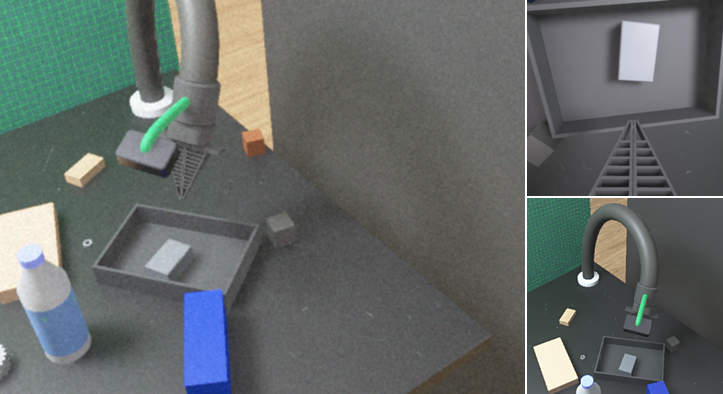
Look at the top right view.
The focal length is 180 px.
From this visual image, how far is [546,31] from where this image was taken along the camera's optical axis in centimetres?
20.9

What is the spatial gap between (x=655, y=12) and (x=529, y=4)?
0.14 meters

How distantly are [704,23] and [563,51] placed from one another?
177 millimetres

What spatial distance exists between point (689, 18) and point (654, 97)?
108mm

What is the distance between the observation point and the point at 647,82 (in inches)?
9.26

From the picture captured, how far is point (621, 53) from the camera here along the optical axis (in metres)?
0.19

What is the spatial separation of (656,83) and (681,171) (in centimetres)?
16.3

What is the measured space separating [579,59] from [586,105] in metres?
0.06

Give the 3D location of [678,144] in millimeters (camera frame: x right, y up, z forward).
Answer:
(85, -74, 275)

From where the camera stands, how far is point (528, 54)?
219 mm

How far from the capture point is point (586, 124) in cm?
23.2

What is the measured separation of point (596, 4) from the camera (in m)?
0.17

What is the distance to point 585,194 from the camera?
0.979 feet

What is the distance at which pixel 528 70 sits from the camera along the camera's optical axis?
22.6 centimetres

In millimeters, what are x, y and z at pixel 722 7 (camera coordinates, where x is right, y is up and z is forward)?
(103, 95, 182)

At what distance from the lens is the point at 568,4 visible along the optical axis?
0.17m

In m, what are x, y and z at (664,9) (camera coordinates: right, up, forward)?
(0.047, 0.105, 0.206)
